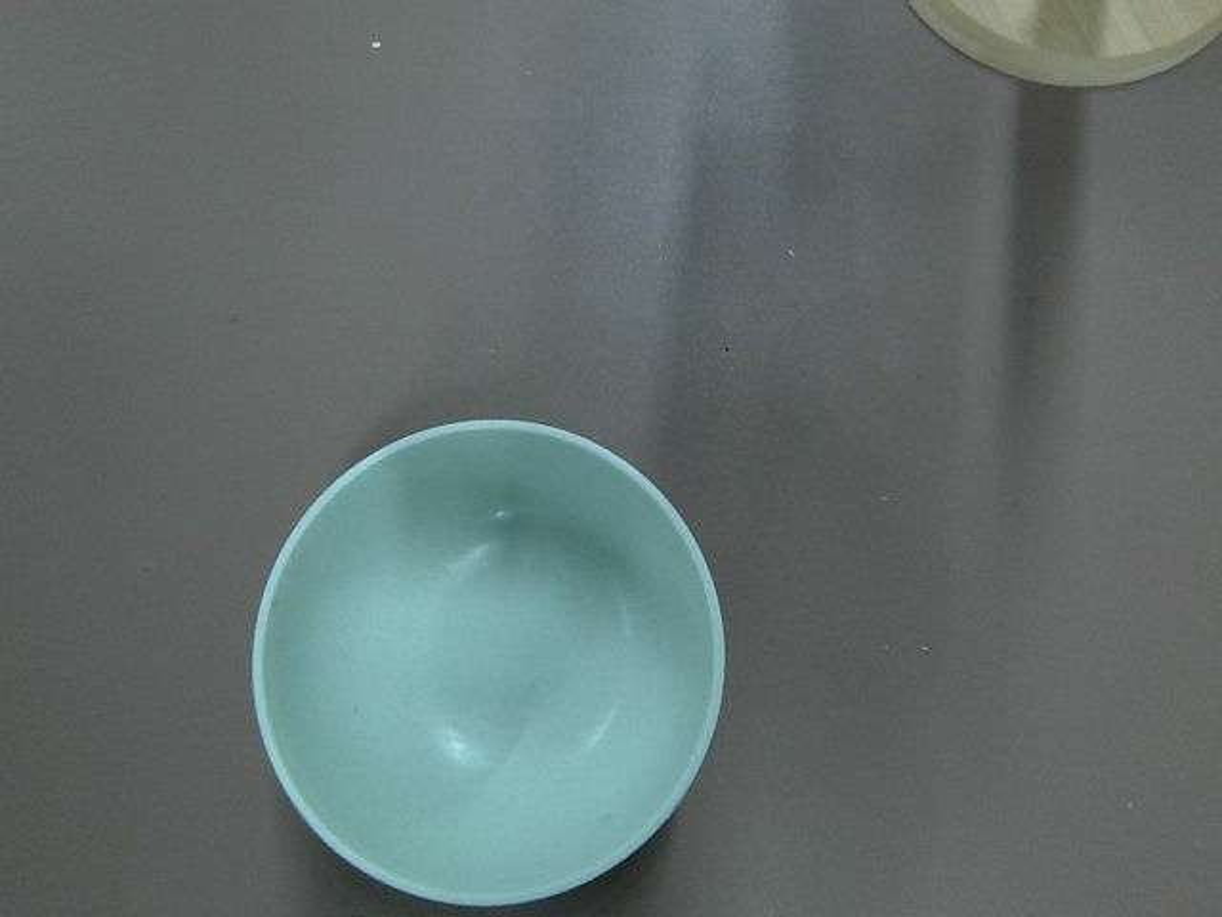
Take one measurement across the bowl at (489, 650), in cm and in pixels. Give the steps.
Real size ≈ 13.4 cm
Opposite edges: (252, 662), (722, 662)
Apparent size = 722 − 252 = 470 px
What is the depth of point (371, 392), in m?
0.324
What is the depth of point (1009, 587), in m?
0.307
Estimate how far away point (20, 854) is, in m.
0.299
